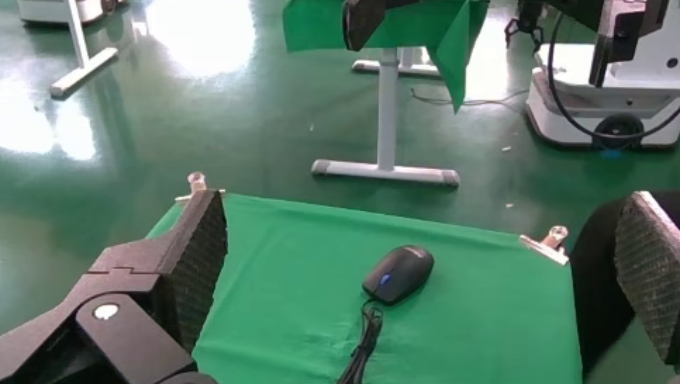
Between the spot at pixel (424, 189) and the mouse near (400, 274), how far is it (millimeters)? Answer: I get 1340 millimeters.
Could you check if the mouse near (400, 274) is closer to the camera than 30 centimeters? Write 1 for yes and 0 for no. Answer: 0
